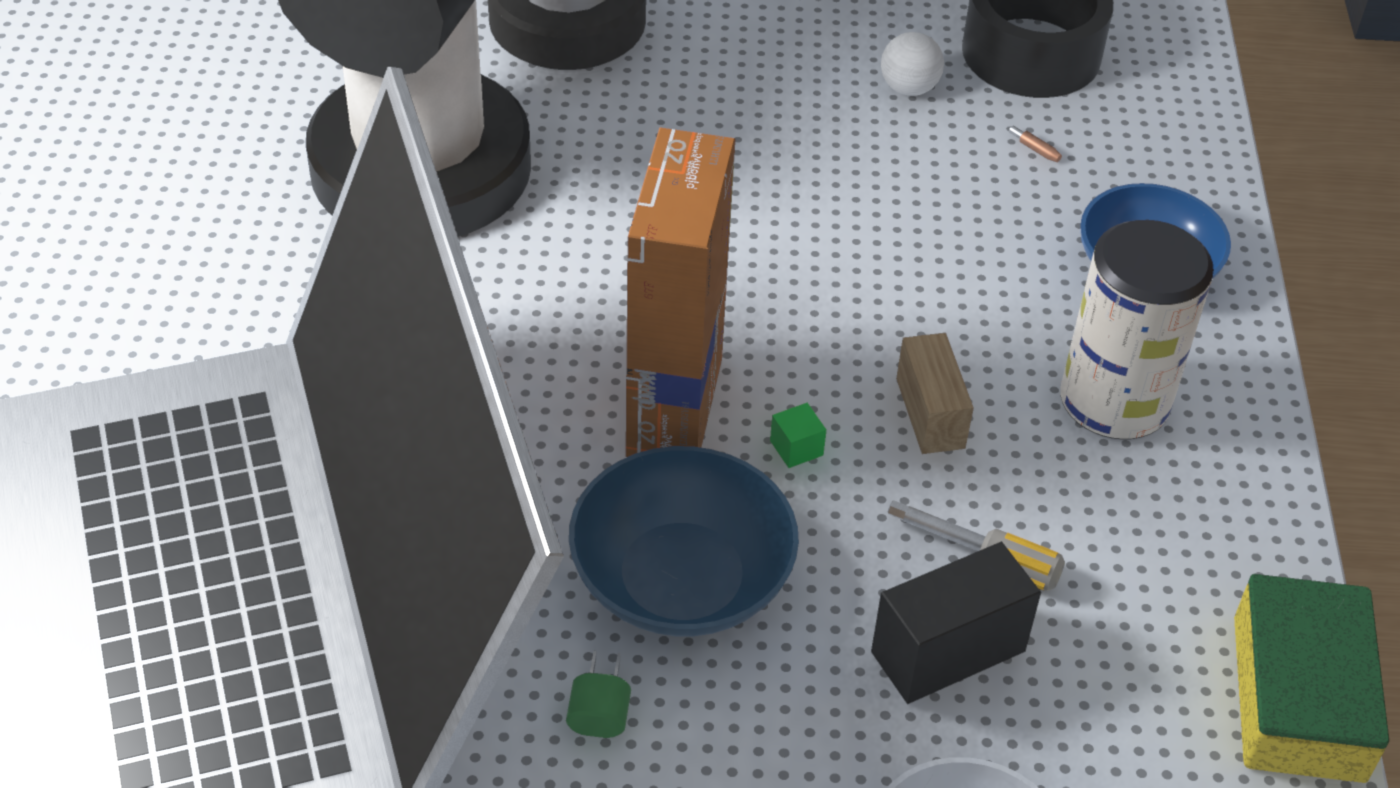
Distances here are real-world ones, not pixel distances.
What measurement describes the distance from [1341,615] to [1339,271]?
1367 millimetres

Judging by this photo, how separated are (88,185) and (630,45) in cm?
37.6

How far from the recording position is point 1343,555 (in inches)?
81.49

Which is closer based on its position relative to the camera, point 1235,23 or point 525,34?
point 525,34

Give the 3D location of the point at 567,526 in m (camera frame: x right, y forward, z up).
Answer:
(-0.074, 1.138, -0.074)

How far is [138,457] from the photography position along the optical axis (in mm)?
1144

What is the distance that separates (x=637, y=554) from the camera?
1121mm

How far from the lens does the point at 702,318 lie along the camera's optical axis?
1.075m

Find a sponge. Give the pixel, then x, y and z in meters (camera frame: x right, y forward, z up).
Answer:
[1310, 679], at (0.312, 1.038, -0.146)

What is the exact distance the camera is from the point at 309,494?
1.131m

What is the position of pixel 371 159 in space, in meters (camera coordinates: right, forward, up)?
(-0.177, 1.094, 0.126)

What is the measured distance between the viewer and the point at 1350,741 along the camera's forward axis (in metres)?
1.016

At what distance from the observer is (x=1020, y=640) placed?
42.43 inches

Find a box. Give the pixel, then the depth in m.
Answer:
(677, 289), 1.062 m

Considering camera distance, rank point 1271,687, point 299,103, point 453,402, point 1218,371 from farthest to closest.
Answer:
1. point 299,103
2. point 1218,371
3. point 1271,687
4. point 453,402

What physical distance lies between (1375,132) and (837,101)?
1351mm

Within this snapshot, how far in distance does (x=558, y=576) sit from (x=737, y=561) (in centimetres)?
9.9

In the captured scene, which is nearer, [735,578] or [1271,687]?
[1271,687]

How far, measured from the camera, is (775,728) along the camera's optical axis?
3.459 feet
